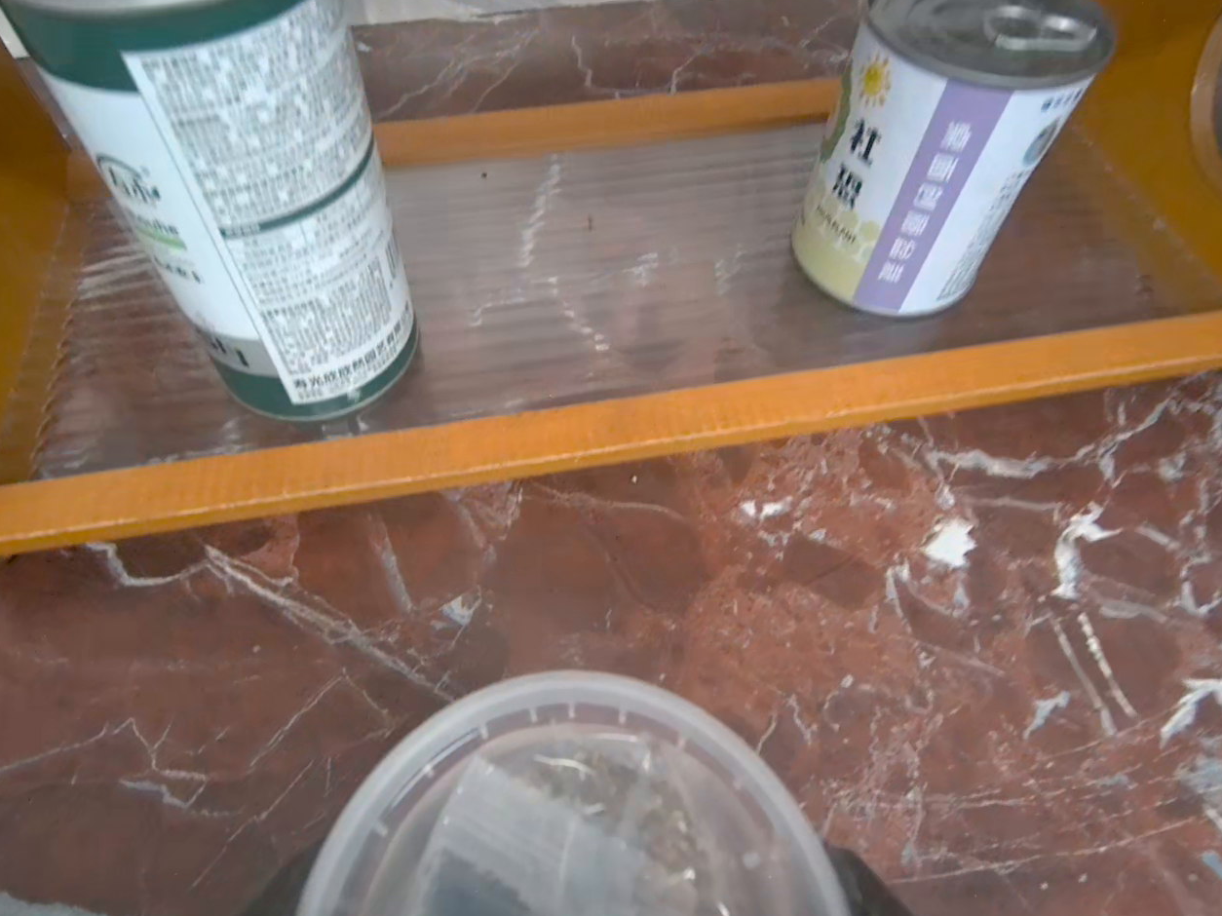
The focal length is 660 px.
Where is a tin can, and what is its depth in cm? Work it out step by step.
Position in the image: (985, 47)
Endpoints: (846, 76), (1023, 184)
Span in pixels = √((1023 - 846)² + (184 - 76)²) = 207 px
Physical span ≈ 6.5 cm
Depth = focal length · physical span / span in pixels = 660 · 6.5 / 207 = 20.7 cm
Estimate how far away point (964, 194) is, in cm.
21.3
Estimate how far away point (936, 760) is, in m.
0.198
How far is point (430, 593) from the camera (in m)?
0.220
